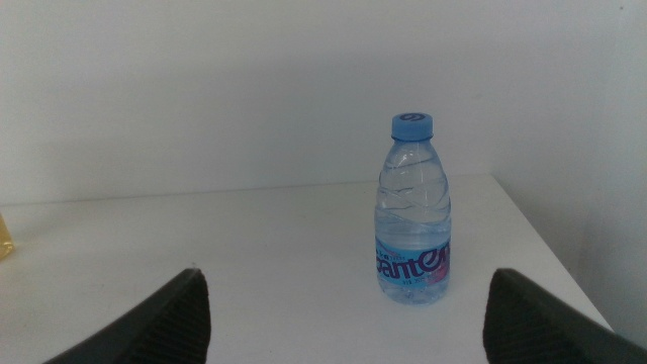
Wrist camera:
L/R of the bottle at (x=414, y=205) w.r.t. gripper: Right.
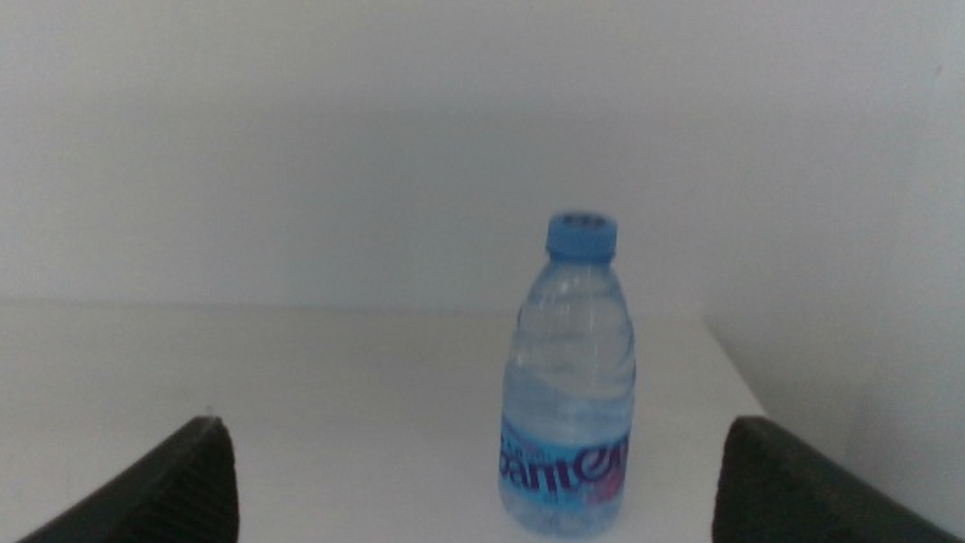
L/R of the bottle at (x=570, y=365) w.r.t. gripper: Right.
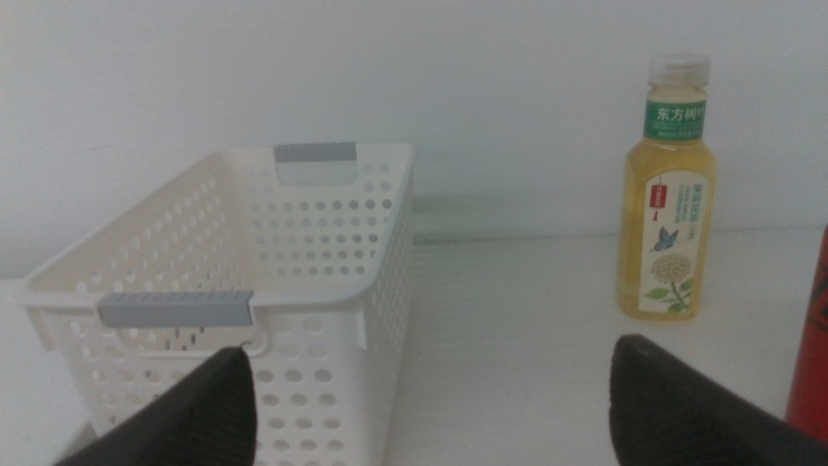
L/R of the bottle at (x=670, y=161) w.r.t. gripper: Right.
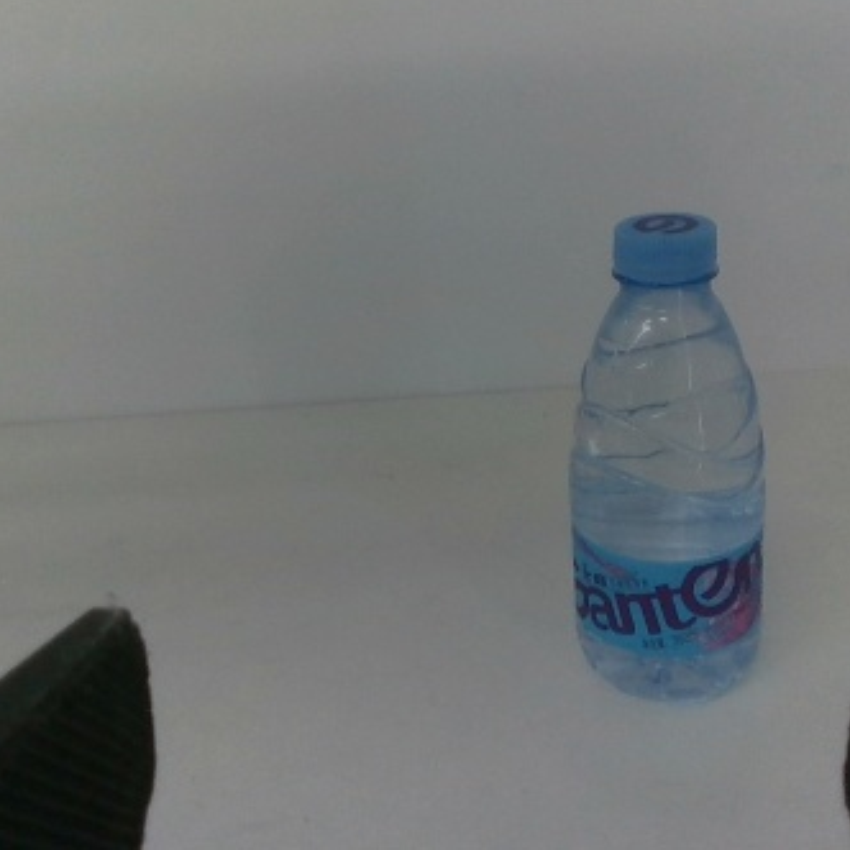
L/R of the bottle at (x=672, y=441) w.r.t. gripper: Right.
